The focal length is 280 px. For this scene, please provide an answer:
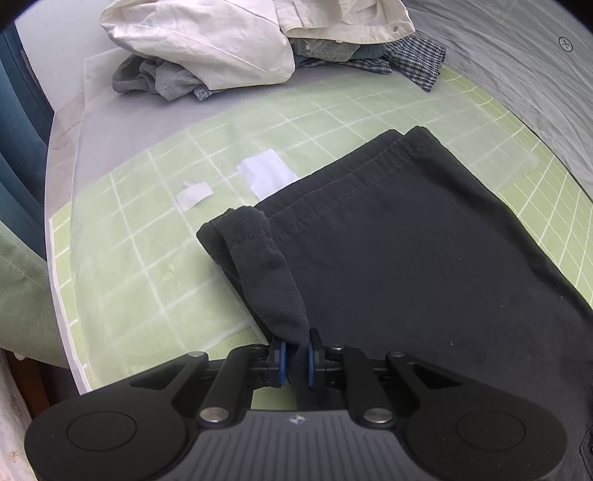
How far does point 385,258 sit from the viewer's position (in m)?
0.18

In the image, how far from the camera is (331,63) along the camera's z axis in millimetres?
333

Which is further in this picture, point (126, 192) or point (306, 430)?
point (126, 192)

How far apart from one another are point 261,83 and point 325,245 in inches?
8.96

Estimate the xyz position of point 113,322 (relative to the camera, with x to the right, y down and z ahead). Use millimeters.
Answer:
(-131, 42, 164)

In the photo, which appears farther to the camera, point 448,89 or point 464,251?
point 448,89

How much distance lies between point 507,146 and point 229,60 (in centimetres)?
38.0

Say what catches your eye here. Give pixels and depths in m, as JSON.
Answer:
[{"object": "green grid-patterned sheet", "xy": [148, 221], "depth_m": 0.201}]

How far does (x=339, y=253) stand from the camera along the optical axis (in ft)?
0.60

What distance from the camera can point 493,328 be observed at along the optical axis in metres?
0.16

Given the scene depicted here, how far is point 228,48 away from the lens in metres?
0.23

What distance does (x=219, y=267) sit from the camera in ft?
0.61

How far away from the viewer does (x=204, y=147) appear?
0.783 feet

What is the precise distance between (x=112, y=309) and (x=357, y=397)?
0.18 m

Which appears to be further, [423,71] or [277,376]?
[423,71]

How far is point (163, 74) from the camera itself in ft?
0.81

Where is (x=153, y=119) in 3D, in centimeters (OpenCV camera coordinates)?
(-17.0, -17.5, 26.4)

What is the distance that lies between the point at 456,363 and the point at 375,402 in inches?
5.05
